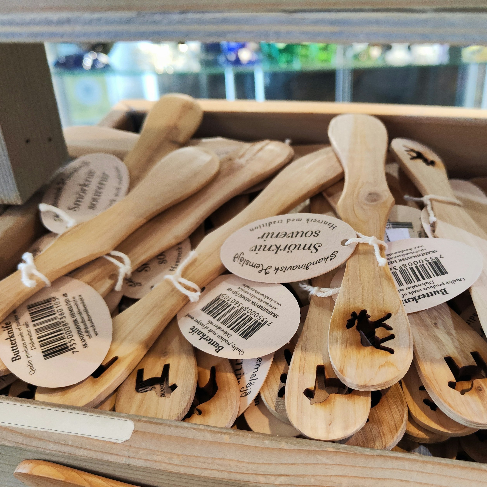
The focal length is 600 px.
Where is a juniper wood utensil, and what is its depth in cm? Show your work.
Location: (197, 271)
Endpoints: (52, 401), (329, 148)
Apparent size = √((329 − 52)² + (401 − 148)²) = 375 px
Physical size ≈ 15.1 cm
Depth = focal length × physical size ÷ apparent size = 600 × 15.1 ÷ 375 = 24.2 cm
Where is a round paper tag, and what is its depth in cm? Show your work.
Location: (287, 247)
Endpoints: (220, 258), (356, 236)
Apparent size = √((356 − 220)² + (258 − 236)²) = 138 px
Physical size ≈ 5.6 cm
Depth = focal length × physical size ÷ apparent size = 600 × 5.6 ÷ 138 = 24.3 cm
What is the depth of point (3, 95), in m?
0.263
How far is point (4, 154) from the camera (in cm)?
26.8
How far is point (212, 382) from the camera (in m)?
0.220
